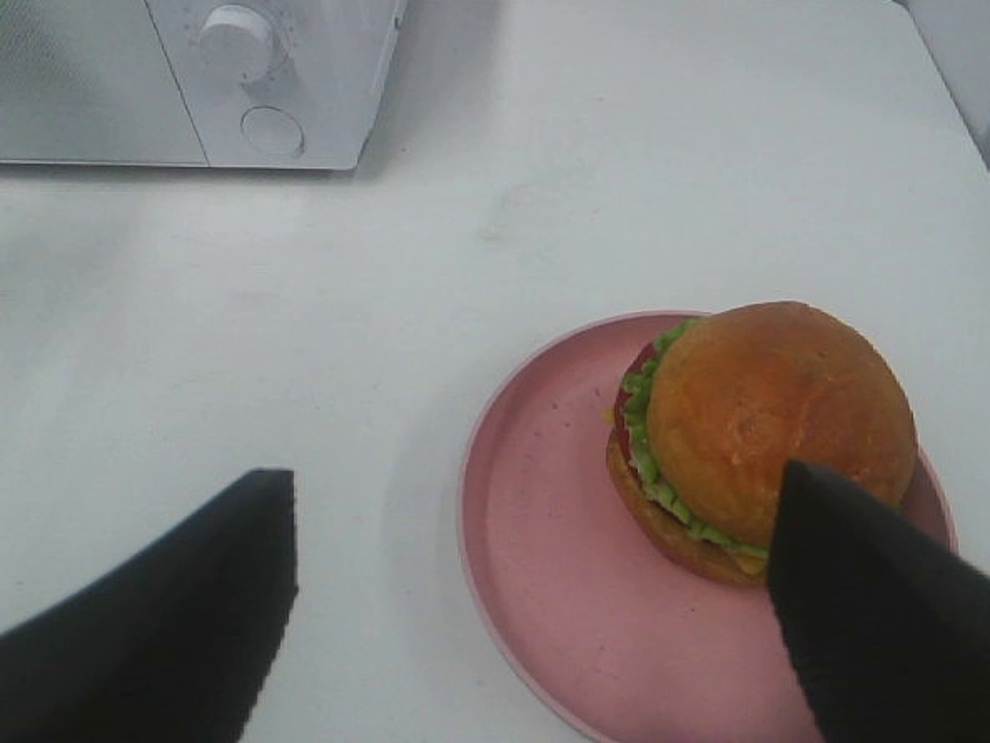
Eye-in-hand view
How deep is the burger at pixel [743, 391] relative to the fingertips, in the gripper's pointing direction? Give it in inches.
6.8 inches
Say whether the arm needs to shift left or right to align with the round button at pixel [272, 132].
left
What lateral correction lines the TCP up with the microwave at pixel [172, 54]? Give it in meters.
0.190 meters left
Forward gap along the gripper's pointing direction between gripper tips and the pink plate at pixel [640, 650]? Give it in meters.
0.170 meters
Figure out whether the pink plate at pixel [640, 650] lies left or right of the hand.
right
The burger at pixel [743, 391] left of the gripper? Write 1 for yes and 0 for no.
0
